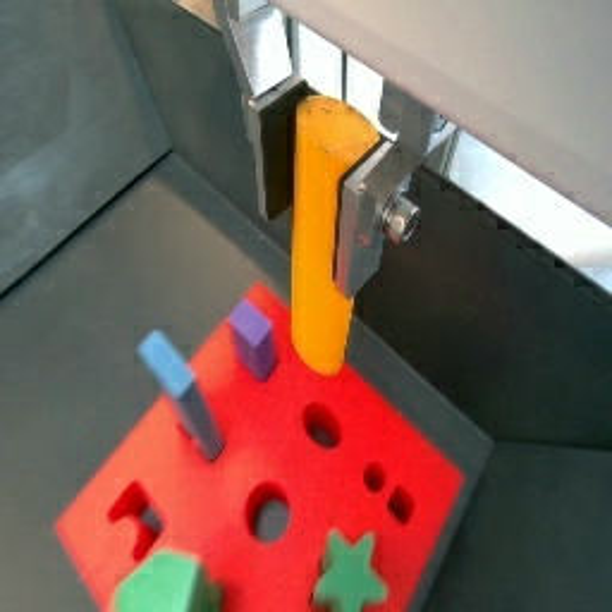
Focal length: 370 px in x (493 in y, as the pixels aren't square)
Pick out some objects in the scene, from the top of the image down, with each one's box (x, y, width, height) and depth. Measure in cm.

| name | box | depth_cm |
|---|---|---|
| red shape sorter board | [57, 284, 407, 328] | 30.7 |
| purple block | [230, 299, 47, 83] | 29.9 |
| blue block | [136, 330, 89, 131] | 23.0 |
| green star block | [313, 531, 74, 81] | 18.2 |

